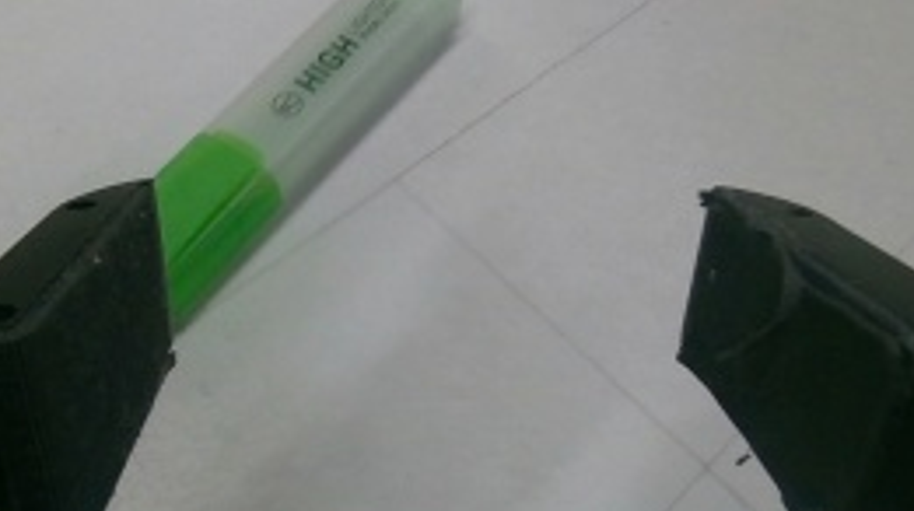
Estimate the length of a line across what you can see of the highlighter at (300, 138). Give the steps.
Physical size ≈ 2.6 cm
Opposite edges: (246, 87), (330, 166)
Size in the image = √((330 − 246)² + (166 − 87)²) = 115 px
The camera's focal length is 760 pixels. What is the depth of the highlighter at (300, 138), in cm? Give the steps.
Depth = focal length × physical size ÷ size in the image = 760 × 2.6 ÷ 115 = 17.2 cm
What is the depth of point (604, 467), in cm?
14.8
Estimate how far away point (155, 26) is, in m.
0.200
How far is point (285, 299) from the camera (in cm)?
16.3
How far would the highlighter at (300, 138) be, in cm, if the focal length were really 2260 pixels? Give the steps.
Depth = focal length × physical size ÷ size in the image = 2260 × 2.6 ÷ 115 = 51.1 cm
